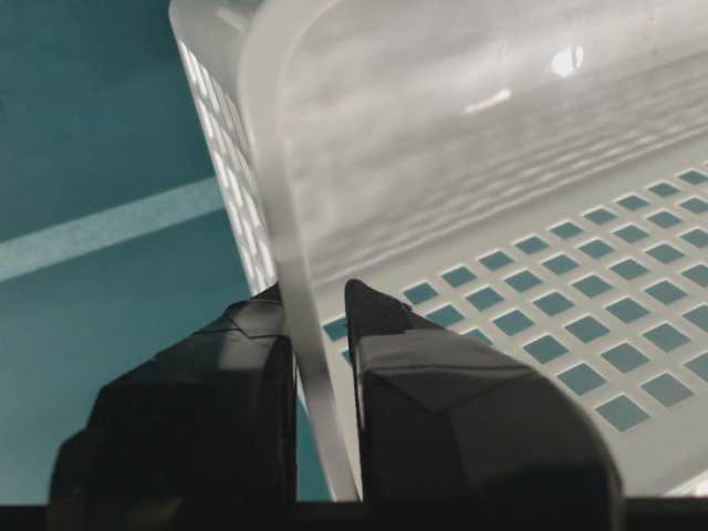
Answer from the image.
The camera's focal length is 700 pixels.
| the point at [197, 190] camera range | 231mm |
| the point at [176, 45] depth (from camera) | 205mm |
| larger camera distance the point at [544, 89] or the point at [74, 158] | the point at [544, 89] |
